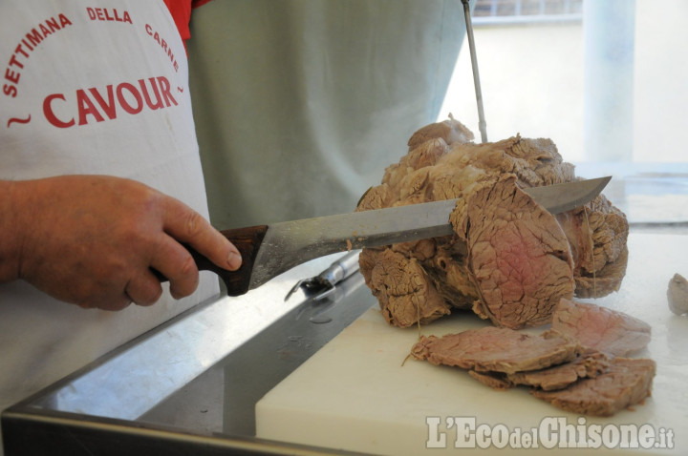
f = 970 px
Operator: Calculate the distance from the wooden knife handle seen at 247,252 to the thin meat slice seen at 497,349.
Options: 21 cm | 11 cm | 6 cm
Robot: 21 cm
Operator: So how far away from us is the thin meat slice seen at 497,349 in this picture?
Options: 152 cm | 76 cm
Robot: 76 cm
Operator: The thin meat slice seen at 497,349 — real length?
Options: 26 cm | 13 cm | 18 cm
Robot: 13 cm
